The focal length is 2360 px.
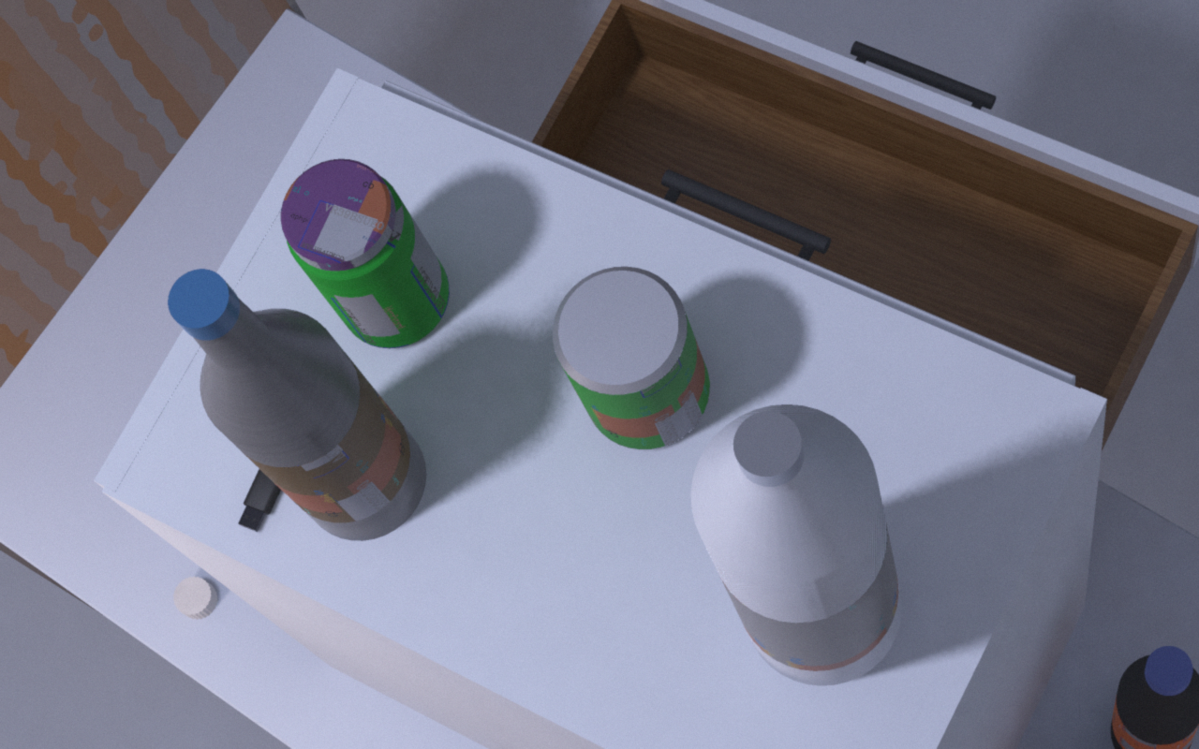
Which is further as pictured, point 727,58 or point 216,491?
point 727,58

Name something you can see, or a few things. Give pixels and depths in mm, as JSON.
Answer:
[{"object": "can", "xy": [631, 357], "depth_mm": 1272}]

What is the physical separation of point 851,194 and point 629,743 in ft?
2.02

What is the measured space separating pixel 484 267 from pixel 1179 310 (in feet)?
5.03

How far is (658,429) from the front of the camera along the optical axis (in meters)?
1.33

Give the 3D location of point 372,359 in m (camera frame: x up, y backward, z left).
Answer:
(0.009, -1.418, 0.136)

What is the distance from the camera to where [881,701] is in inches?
51.18

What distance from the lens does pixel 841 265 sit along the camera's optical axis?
1.78 meters

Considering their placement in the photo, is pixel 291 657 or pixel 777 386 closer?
pixel 777 386

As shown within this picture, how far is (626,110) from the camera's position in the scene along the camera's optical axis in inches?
72.83

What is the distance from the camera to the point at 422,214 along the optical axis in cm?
144.3

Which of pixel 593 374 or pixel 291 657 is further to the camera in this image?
pixel 291 657

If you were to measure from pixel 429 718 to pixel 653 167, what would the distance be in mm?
468

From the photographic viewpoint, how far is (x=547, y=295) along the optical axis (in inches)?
55.59

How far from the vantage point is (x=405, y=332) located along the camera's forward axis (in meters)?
1.39

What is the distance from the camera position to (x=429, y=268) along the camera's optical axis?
1369mm

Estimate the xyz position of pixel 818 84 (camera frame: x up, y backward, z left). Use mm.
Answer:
(214, -1742, -161)

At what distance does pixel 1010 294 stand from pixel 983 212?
0.07 meters
